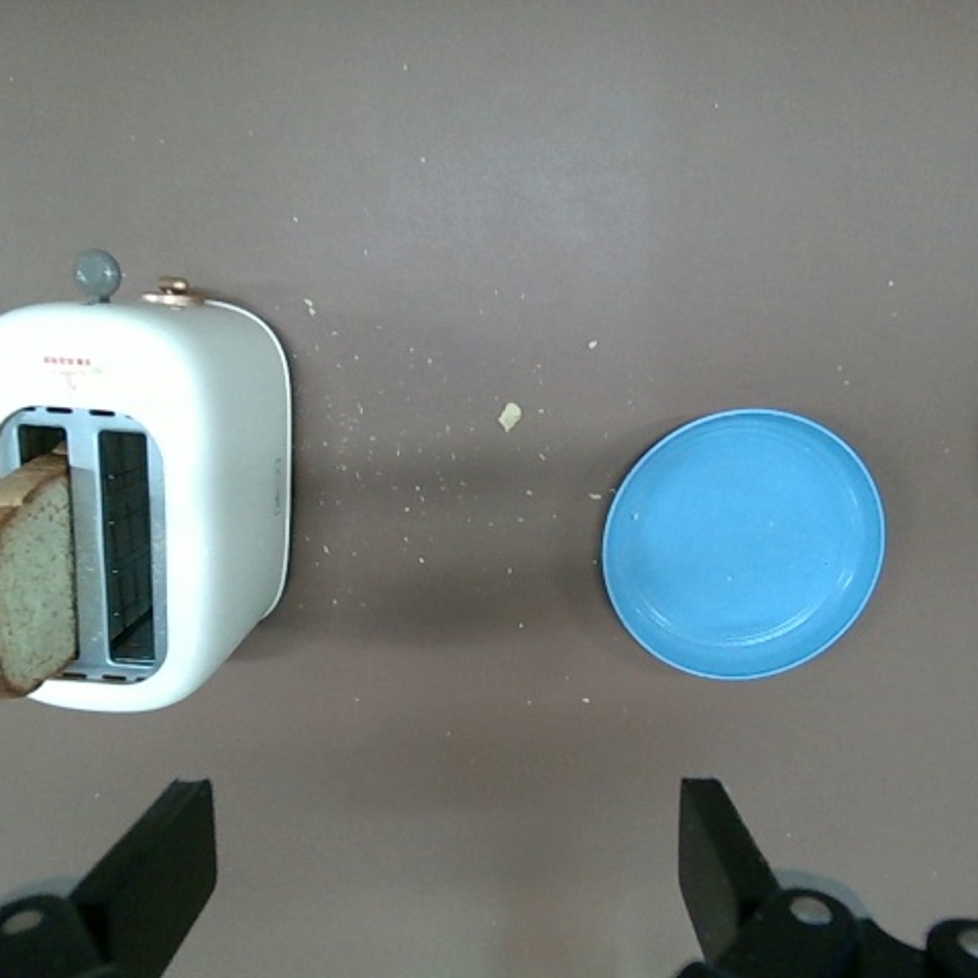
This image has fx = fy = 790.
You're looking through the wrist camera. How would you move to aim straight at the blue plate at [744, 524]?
right by 185 mm / up by 7 mm
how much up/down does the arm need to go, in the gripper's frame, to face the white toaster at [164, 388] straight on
up by 96 mm
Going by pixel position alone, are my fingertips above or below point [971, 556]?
below
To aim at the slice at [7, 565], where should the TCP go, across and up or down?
left by 217 mm / up by 13 mm
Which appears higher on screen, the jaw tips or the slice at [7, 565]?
the slice at [7, 565]
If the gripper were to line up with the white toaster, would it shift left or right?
left
